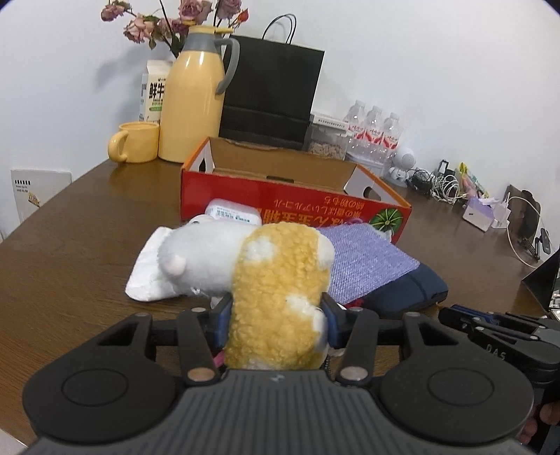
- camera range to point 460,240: 500 mm
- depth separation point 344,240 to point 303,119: 365 mm
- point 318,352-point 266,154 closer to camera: point 318,352
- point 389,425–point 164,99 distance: 603 mm
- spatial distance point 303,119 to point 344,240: 477 mm
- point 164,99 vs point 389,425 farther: point 164,99
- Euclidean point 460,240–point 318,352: 558 mm
